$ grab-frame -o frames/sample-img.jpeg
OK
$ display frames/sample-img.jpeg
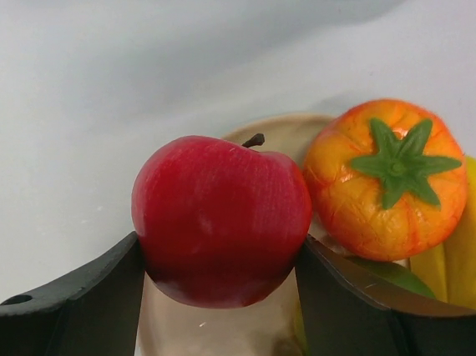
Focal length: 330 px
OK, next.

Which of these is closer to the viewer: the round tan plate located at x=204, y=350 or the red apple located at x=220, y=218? the red apple
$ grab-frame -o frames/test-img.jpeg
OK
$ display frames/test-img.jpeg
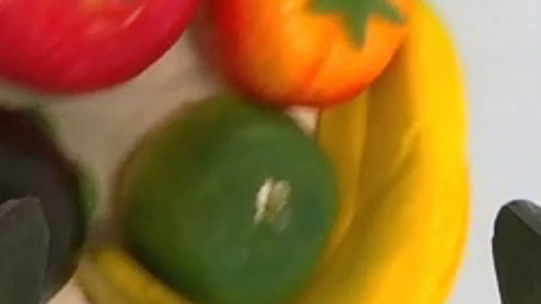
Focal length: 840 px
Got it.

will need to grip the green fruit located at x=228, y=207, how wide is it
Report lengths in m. 0.068 m
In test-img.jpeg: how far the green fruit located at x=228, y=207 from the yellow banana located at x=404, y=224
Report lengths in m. 0.067 m
